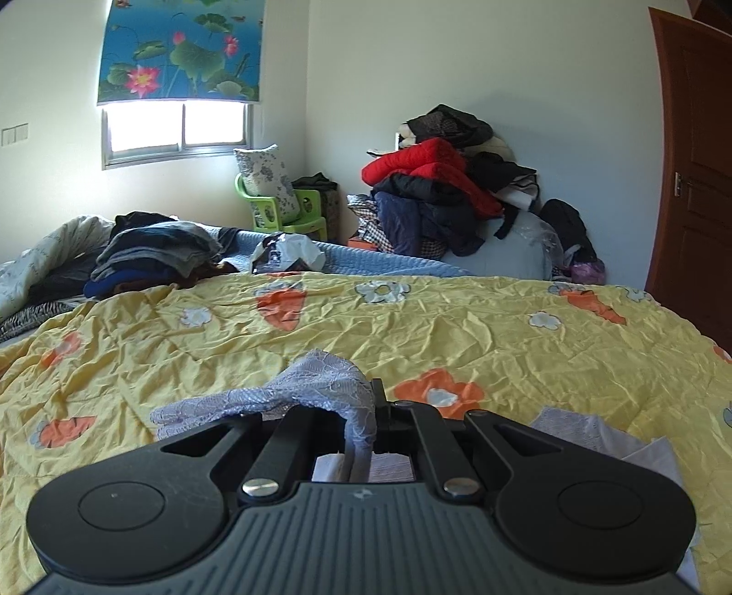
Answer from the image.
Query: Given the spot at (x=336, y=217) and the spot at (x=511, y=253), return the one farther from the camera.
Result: the spot at (x=336, y=217)
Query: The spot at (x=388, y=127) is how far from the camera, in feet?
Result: 7.2 feet
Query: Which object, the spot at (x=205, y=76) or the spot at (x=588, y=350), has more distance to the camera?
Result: the spot at (x=205, y=76)
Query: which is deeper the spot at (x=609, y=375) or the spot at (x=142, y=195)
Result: the spot at (x=142, y=195)
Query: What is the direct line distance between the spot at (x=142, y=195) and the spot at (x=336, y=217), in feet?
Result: 4.7 feet
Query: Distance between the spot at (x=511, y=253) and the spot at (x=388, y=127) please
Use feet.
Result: 4.4 feet
